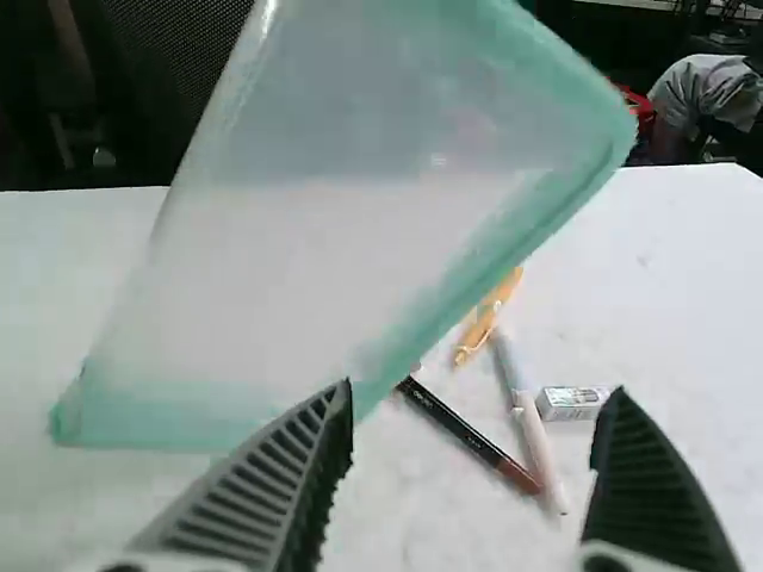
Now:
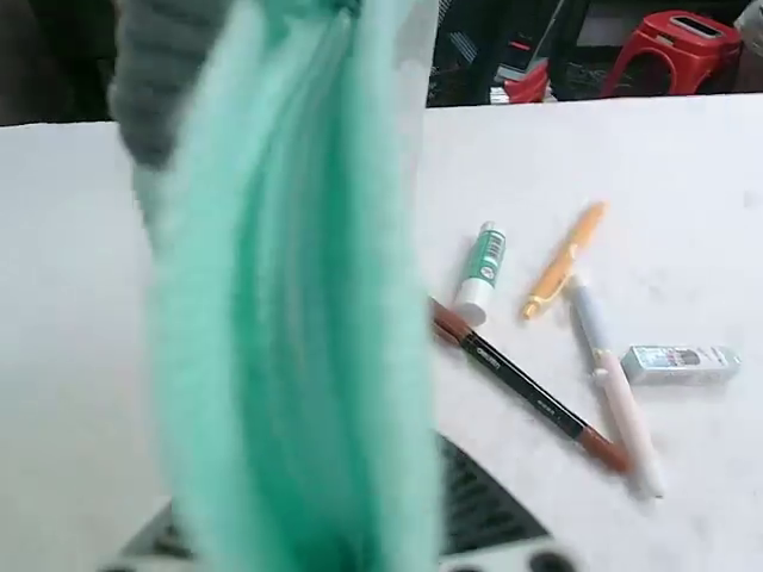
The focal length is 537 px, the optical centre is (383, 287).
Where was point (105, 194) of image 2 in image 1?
[78, 258]
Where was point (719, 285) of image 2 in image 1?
[617, 334]
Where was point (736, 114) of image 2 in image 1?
[636, 186]
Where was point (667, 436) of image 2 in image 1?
[571, 463]
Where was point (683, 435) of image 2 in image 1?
[585, 462]
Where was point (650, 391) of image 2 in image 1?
[559, 425]
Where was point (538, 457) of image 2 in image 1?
[465, 483]
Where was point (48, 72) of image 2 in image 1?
[3, 128]
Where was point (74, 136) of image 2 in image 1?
[47, 203]
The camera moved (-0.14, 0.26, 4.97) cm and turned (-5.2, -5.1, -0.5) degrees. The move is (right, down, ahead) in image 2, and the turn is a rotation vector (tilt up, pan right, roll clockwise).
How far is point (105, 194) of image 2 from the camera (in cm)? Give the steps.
Match in image 1: (78, 258)
Lens distortion: small
With the camera's turn undone = (78, 258) rotated by (5.2, 5.1, 0.5) degrees = (136, 209)
Disparity in x = 136 - 105 = 31 px
Pixels from centre = 136 - 383 = -247 px
Depth = (focal length * move right - pixels from centre * move ahead) / disparity = (537 * (-0.14) - (-247) * 4.97) / 31 = (-75.18 - (-1227.59)) / 31 = 1152.41 / 31 = 37.2 cm
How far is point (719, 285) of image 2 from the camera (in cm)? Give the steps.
Match in image 1: (617, 334)
Lens distortion: small
With the camera's turn undone = (617, 334) rotated by (5.2, 5.1, 0.5) degrees = (675, 288)
Disparity in x = 675 - 719 = -44 px
Pixels from centre = 675 - 383 = 292 px
Depth = (focal length * move right - pixels from centre * move ahead) / disparity = (537 * (-0.14) - 292 * 4.97) / (-44) = (-75.18 - 1451.24) / (-44) = -1526.42 / (-44) = 34.7 cm
